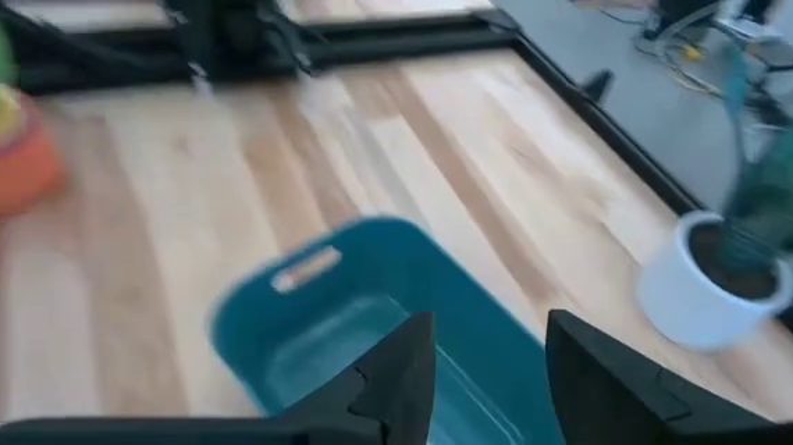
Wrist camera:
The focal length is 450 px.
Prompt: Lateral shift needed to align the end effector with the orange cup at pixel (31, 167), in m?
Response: left by 0.330 m

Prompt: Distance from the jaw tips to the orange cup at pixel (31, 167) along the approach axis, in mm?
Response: approx. 246 mm

